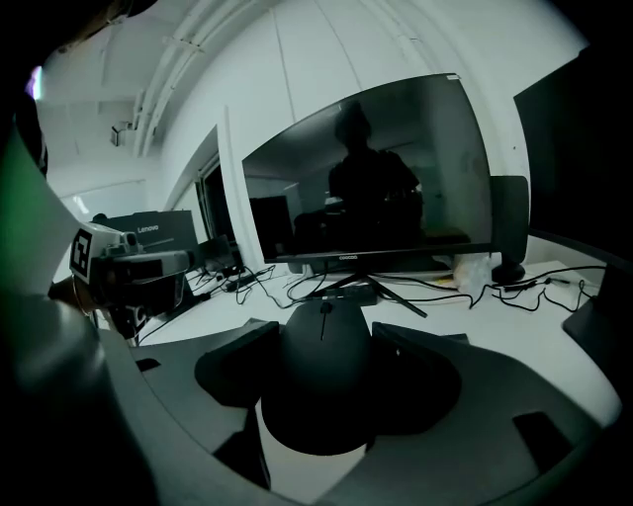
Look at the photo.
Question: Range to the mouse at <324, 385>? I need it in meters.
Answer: roughly 0.070 meters

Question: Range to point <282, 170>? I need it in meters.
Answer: roughly 0.363 meters

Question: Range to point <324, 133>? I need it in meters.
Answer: roughly 0.282 meters

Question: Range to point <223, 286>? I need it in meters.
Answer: roughly 0.626 meters

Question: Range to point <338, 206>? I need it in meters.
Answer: roughly 0.322 meters

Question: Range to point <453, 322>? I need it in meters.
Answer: roughly 0.203 meters

